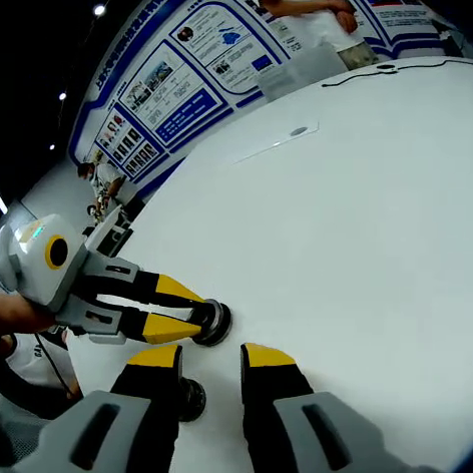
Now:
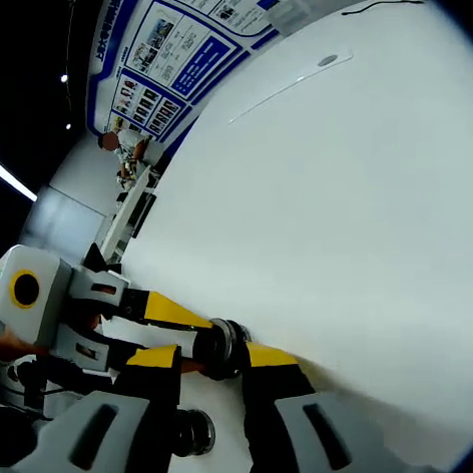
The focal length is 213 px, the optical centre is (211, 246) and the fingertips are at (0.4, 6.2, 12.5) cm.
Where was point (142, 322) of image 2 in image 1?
[148, 300]
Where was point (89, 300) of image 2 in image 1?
[104, 277]
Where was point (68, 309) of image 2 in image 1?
[80, 283]
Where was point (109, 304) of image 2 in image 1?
[124, 281]
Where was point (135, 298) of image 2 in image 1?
[144, 280]
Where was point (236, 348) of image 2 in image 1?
[222, 322]
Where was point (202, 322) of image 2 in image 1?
[199, 299]
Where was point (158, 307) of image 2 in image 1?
[166, 285]
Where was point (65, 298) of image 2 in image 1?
[79, 274]
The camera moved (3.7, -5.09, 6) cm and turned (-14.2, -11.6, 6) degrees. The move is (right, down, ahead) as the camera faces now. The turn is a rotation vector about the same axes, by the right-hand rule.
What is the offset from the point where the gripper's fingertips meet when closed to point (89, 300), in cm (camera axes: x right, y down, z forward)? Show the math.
Same point in image 1: (104, 277)
Lens distortion: too large to triangulate
Depth by eye ≈ 14.2 cm
Right of the camera ≈ -9.4 cm
Down from the camera ≈ 4.2 cm
From the fingertips = (right, down, depth) − fingertips = (-9.4, 4.2, 14.2) − (0.4, 6.2, 12.5) = (-9.8, -2.0, 1.7) cm
Would the fingertips close on that exact spot? no
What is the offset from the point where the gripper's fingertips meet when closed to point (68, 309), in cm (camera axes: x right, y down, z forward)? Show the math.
Same point in image 1: (80, 283)
Lens distortion: too large to triangulate
Depth by eye ≈ 14.5 cm
Right of the camera ≈ -12.1 cm
Down from the camera ≈ 5.3 cm
From the fingertips = (right, down, depth) − fingertips = (-12.1, 5.3, 14.5) − (0.4, 6.2, 12.5) = (-12.5, -0.9, 2.0) cm
Would the fingertips close on that exact spot? no
